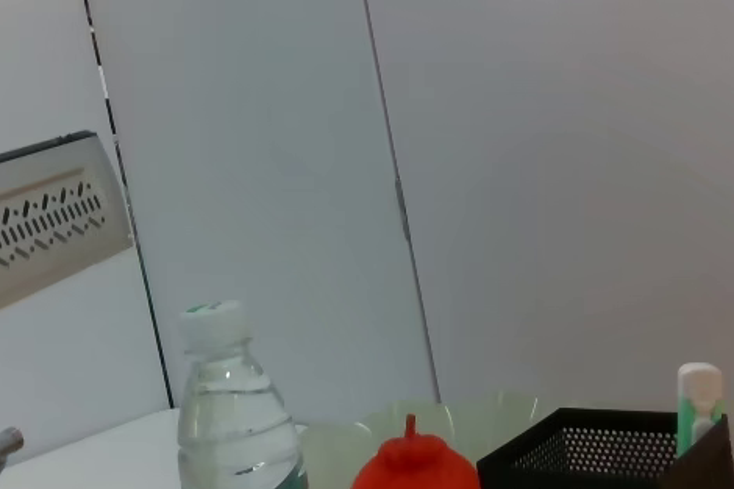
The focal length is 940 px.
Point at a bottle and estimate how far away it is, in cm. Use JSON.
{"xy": [244, 480], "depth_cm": 43.5}
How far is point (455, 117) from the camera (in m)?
0.653
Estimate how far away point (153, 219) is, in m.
0.988
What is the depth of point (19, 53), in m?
0.954
